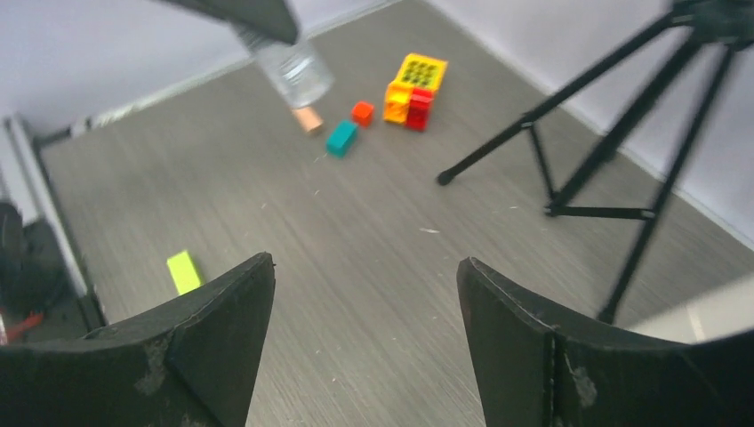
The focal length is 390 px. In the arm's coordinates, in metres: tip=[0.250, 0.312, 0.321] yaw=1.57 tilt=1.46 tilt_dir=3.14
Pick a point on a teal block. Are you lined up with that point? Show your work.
Teal block: at (341, 140)
Spot straight below the gripper: (358, 394)
Gap right in the picture ≈ -0.029 m
Gap up in the picture ≈ 0.321 m
Picture right, in the arm's axes = (cos(yaw), sin(yaw)) = (cos(1.57), sin(1.57)) = (0.001, 1.000)
Picture up, in the arm's axes = (-sin(yaw), cos(yaw)) = (-1.000, 0.001)
Move = gap right · picture right + gap up · picture up = -0.029 · (0.001, 1.000) + 0.321 · (-1.000, 0.001) = (-0.321, -0.029) m
Goal = tip + move = (0.250, 0.312) + (-0.321, -0.029) = (-0.071, 0.283) m
Length of the move = √((-0.321)² + (-0.029)²) = 0.322 m
Lined up (within 0.02 m)? 0.322 ≥ 0.02, so no
